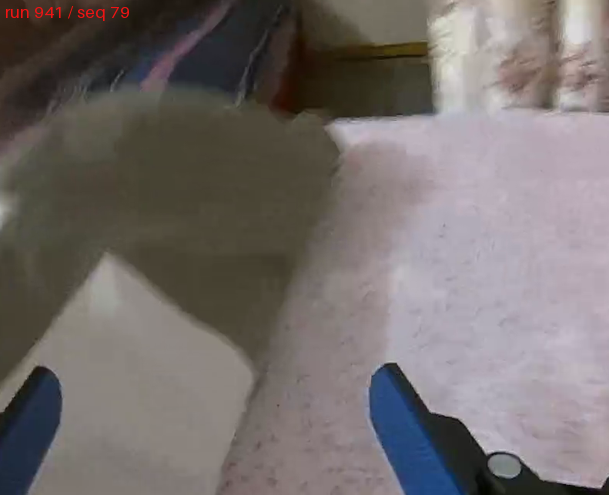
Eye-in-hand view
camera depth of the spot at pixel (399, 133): 45 cm
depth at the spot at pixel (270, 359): 28 cm
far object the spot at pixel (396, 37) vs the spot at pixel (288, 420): the spot at pixel (396, 37)
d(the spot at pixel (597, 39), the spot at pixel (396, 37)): 224 cm
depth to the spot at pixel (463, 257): 31 cm
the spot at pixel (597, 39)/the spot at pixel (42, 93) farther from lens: the spot at pixel (42, 93)
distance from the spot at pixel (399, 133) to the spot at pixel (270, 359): 27 cm
